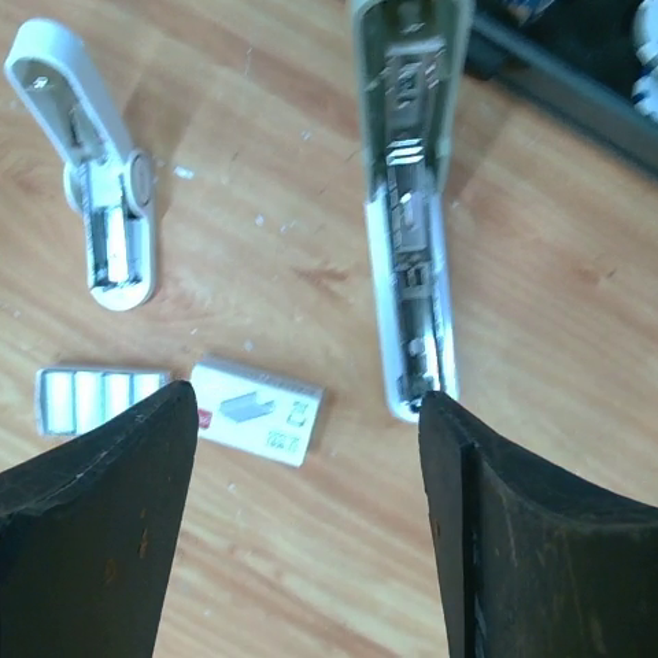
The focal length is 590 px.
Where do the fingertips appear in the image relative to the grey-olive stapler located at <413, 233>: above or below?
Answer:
The fingertips appear below the grey-olive stapler located at <413, 233> in the image.
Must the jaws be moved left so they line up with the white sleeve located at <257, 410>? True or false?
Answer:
True.
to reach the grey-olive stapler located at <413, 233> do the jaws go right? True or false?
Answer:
True.
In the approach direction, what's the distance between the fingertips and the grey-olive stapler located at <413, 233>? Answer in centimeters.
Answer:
Close to 7.9 cm.
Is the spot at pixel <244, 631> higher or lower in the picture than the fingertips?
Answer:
The spot at pixel <244, 631> is lower in the picture.
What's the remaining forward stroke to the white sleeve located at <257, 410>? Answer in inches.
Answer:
Something like 1.9 in.
